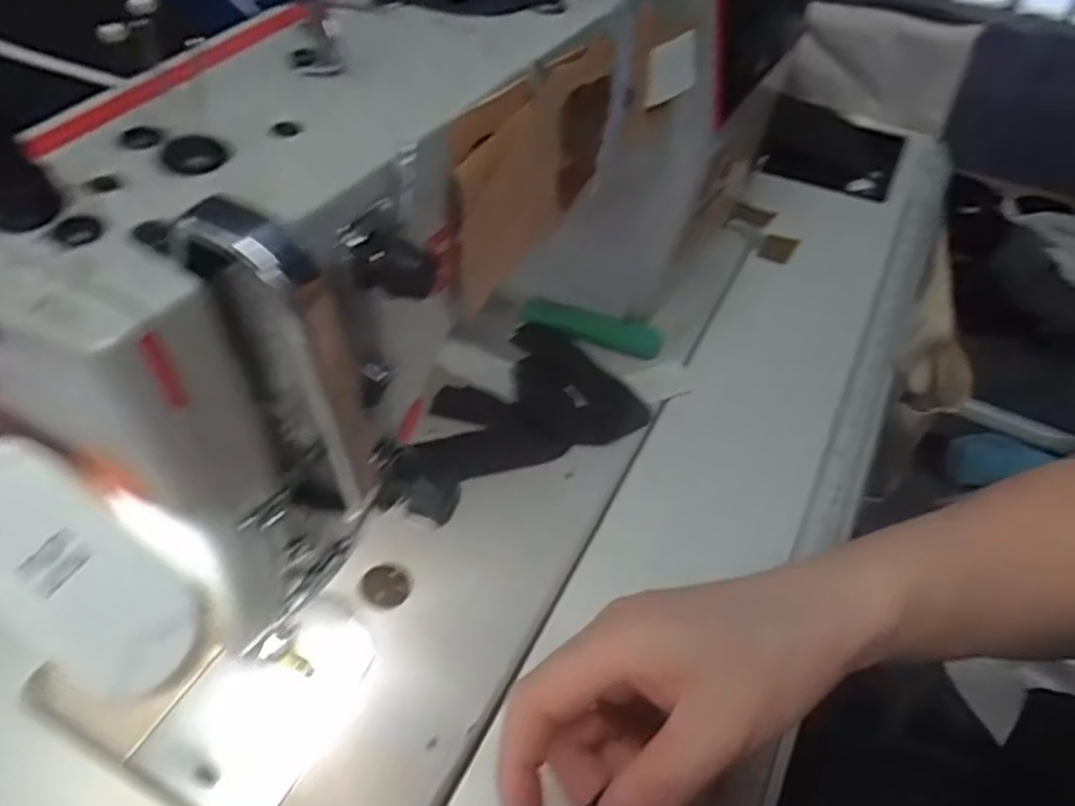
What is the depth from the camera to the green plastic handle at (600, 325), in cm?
47.0
